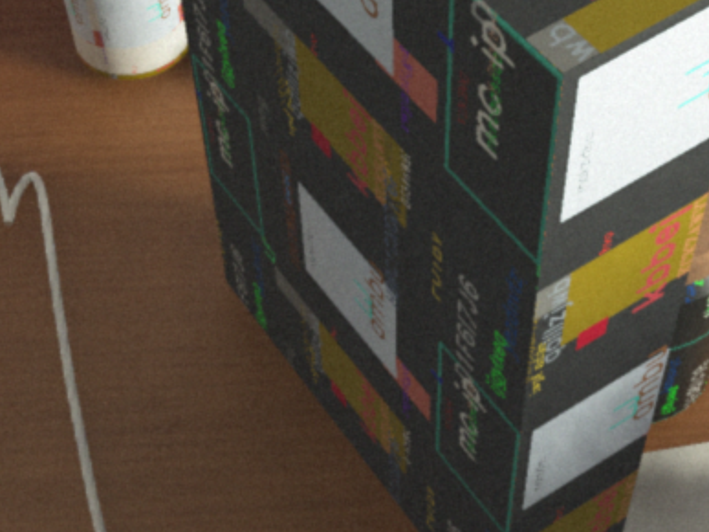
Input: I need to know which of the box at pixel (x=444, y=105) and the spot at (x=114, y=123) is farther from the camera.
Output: spot at (x=114, y=123)
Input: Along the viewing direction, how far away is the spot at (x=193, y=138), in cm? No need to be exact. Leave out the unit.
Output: 73
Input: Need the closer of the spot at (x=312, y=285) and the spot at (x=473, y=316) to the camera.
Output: spot at (x=473, y=316)
